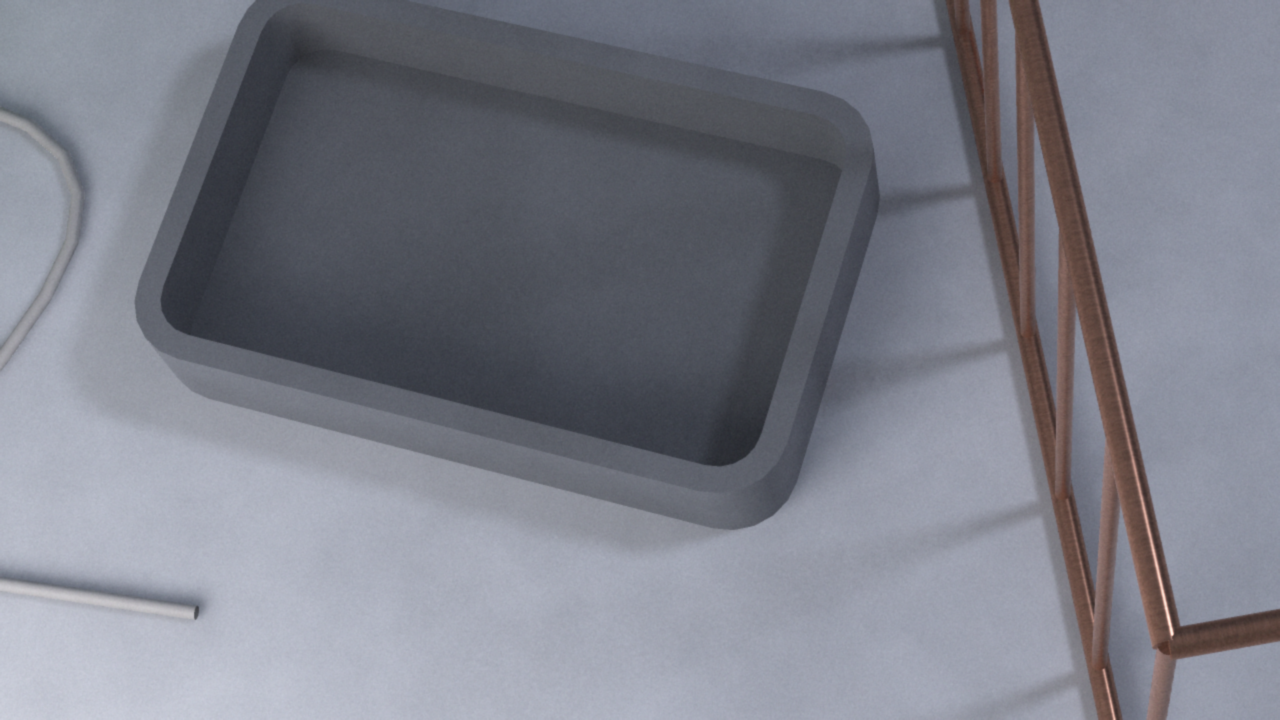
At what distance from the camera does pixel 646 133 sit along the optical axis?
0.783 metres

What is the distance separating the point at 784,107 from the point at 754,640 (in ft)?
0.462

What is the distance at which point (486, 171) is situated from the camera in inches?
30.90

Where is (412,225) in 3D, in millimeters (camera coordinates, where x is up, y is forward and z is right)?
(37, 782, -63)

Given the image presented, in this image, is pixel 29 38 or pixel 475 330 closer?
pixel 475 330

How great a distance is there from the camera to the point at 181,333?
749 mm

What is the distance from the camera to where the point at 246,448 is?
0.768 metres

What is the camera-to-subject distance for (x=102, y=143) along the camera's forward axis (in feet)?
2.650

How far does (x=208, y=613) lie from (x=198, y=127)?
0.132m

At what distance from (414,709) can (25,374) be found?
150 mm

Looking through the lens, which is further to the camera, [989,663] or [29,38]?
[29,38]

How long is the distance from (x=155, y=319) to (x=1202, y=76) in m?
0.290

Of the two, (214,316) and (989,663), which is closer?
(989,663)

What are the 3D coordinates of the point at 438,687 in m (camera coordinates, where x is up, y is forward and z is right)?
(-0.085, 0.737, -0.052)

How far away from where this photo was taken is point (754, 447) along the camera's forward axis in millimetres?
746

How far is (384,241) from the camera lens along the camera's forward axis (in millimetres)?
781

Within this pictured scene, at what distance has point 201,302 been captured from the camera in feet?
2.566

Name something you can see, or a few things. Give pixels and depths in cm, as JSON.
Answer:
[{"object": "tray", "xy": [516, 252], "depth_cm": 77.5}]
